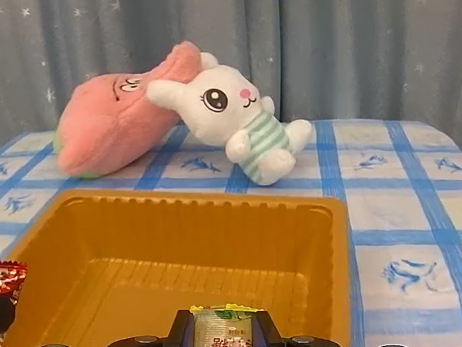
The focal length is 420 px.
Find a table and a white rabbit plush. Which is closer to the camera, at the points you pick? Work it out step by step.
Table: pixel (447, 226), depth ≈ 39.9 cm
White rabbit plush: pixel (246, 118), depth ≈ 46.6 cm
Comparison: 39.9 < 46.6
Closer: table
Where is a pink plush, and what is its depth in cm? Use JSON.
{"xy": [112, 125], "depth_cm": 49.5}
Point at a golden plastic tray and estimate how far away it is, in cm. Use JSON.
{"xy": [329, 259], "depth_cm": 29.2}
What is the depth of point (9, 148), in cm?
70.9
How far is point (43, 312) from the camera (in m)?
0.336
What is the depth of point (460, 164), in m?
0.510
